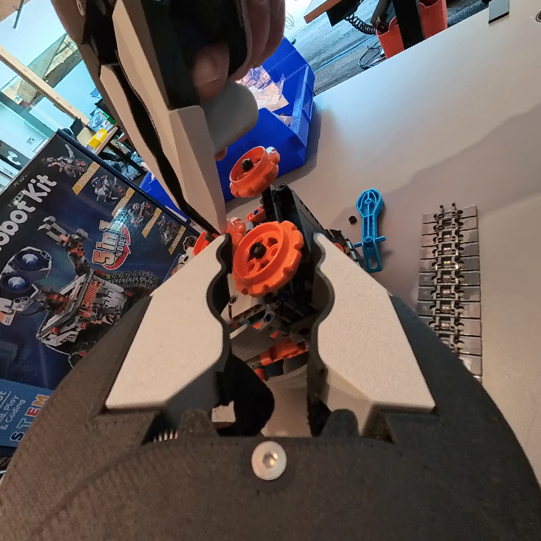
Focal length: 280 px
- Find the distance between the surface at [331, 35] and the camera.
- around 106.5 in
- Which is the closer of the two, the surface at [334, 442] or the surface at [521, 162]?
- the surface at [334, 442]
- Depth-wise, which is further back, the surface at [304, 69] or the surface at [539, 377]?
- the surface at [304, 69]
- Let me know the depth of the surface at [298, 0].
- around 144.6 in
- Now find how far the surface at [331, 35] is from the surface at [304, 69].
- around 119.5 in
